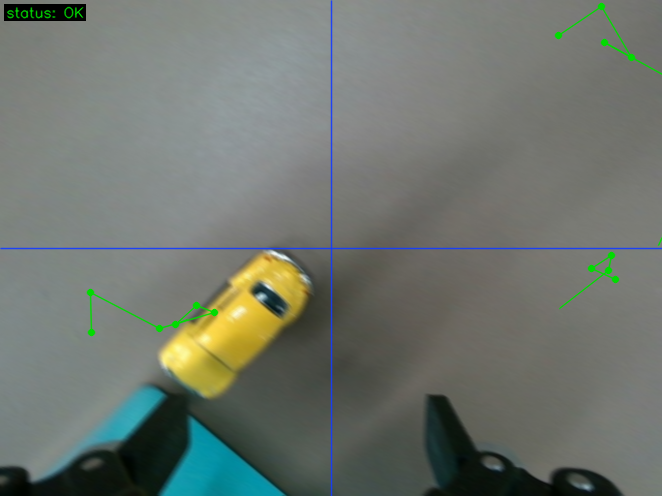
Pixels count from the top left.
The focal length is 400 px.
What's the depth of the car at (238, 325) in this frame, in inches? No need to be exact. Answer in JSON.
{"estimate_in": 9}
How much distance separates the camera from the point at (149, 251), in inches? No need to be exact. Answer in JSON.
{"estimate_in": 10}
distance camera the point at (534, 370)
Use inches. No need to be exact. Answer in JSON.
{"estimate_in": 12}
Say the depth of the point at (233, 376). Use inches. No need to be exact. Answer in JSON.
{"estimate_in": 10}
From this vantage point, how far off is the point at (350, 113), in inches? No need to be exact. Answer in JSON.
{"estimate_in": 10}
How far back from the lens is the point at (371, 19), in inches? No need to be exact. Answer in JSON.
{"estimate_in": 10}
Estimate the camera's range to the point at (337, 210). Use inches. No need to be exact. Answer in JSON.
{"estimate_in": 10}
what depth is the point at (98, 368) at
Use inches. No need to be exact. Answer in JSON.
{"estimate_in": 10}
